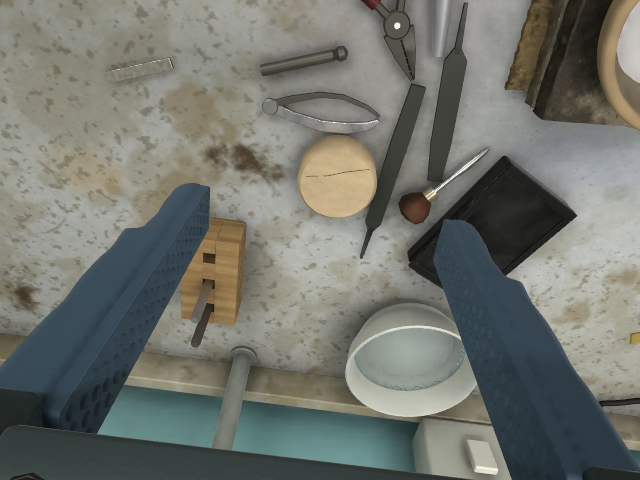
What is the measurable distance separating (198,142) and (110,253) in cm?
27.1

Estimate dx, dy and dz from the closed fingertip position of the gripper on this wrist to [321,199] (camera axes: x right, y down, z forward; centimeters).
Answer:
(-0.1, -2.5, 19.5)

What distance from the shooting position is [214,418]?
1.643 ft

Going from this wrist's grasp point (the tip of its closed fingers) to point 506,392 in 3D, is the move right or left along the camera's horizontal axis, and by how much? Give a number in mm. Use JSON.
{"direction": "right", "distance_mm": 38}

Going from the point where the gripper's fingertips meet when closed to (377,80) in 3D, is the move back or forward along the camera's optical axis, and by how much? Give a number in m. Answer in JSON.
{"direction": "forward", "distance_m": 0.171}

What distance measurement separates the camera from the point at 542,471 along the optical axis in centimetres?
8.4

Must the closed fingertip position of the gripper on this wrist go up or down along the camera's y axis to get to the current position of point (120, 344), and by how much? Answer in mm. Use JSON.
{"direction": "down", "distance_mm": 27}

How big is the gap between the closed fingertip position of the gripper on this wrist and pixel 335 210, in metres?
0.201

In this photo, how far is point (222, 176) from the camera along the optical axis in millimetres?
387

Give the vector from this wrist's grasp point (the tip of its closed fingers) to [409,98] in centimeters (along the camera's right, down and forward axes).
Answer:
(6.3, -9.6, 17.3)

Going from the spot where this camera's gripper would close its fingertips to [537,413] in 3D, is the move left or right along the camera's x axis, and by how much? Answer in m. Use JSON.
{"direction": "right", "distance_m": 0.039}

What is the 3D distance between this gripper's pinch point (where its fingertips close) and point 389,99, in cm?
20.9

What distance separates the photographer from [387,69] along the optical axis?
1.099ft

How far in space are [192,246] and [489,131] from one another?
0.280m

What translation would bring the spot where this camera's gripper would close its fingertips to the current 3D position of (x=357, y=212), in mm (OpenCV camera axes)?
(27, -16, 201)

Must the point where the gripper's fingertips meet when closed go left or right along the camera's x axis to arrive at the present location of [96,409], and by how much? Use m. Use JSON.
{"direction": "left", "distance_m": 0.043}

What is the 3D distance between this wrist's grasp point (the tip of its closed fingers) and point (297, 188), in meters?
0.226

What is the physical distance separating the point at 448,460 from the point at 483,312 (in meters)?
0.388

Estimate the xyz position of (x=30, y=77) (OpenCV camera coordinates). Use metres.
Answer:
(-0.213, -0.119, 0.349)

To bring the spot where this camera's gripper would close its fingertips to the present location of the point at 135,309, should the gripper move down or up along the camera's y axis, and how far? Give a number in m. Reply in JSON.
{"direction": "down", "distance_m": 0.021}
